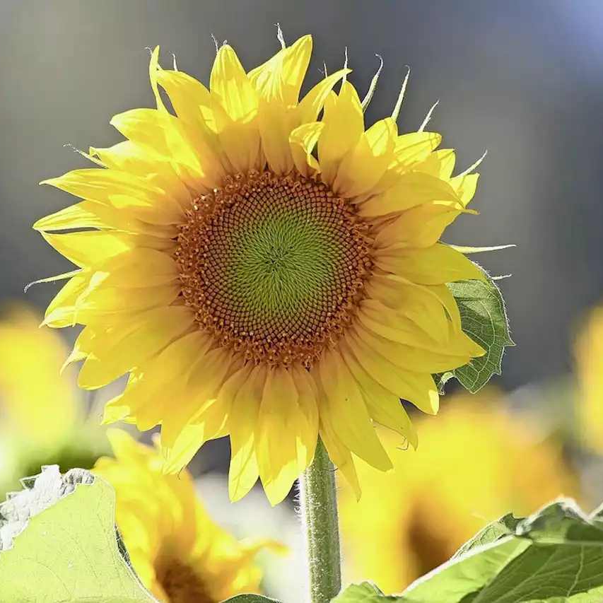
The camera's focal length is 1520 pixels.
The camera is separated from the flower disc located at (272, 266) by 62.1 cm.
The distance from the camera to the yellow petal located at (280, 435) is 58.0 cm.
In this image, the depth of the green leaf located at (481, 331) is roughly 57.0 cm.
By my estimate, the spot at (287, 283) is 62.4 cm from the camera.
